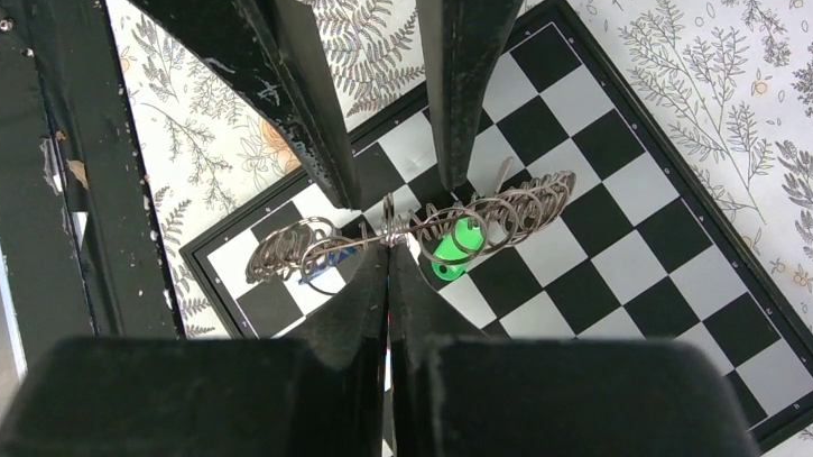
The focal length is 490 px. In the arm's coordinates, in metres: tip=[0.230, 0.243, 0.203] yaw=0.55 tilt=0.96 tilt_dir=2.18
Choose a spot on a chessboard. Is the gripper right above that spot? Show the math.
Chessboard: pixel (639, 271)
Going straight down, the gripper lands at: (414, 241)
Gap right in the image ≈ 0.146 m
Gap up in the image ≈ -0.019 m
Image right, in the arm's axes = (cos(yaw), sin(yaw)) = (cos(0.55), sin(0.55)) = (0.853, 0.523)
Image up, in the arm's axes = (-sin(yaw), cos(yaw)) = (-0.523, 0.853)
Move = gap right × image right + gap up × image up = 0.146 × (0.853, 0.523) + (-0.019) × (-0.523, 0.853) = (0.134, 0.060) m
Goal = tip + move = (0.230, 0.243) + (0.134, 0.060) = (0.364, 0.303) m
Distance to move = √(0.134² + 0.060²) = 0.147 m
Lined up (within 0.02 m)? 0.147 ≥ 0.02, so no
